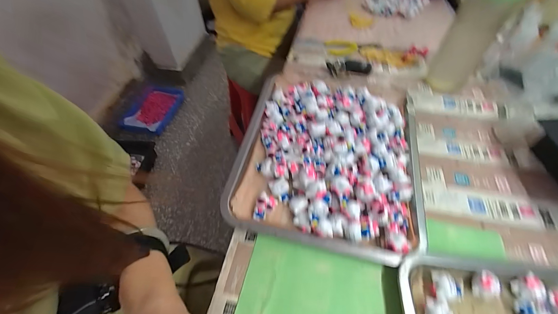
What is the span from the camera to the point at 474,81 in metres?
0.464

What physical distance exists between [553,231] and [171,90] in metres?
1.907

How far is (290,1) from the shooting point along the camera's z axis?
30.15 inches

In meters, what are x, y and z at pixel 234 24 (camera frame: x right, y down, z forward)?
(-0.142, -0.426, 0.789)

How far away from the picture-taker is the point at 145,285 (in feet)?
0.681

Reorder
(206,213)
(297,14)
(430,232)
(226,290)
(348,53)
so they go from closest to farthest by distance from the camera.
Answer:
(226,290) < (430,232) < (348,53) < (297,14) < (206,213)

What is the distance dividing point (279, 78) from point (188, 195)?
0.956m

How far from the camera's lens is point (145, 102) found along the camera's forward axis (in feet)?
5.637

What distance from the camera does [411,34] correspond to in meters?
0.587

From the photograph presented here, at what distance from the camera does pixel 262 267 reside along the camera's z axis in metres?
0.292

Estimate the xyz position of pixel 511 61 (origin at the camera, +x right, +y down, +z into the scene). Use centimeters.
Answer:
(40.6, -16.7, 42.8)

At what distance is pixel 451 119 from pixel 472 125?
3.4 cm

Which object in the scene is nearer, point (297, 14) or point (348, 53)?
point (348, 53)

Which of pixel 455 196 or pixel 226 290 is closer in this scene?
pixel 226 290

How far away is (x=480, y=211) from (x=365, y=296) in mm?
208

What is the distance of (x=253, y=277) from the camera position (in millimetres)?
286

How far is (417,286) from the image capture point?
0.271 metres

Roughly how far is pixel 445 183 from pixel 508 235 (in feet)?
0.302

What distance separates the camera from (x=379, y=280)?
0.277 metres

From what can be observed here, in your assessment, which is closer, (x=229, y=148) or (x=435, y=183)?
(x=435, y=183)

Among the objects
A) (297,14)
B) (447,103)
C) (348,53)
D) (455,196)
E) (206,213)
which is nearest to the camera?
(455,196)

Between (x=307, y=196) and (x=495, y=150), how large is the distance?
0.330m

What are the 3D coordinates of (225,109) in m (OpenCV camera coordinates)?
(-0.362, -0.325, 1.674)
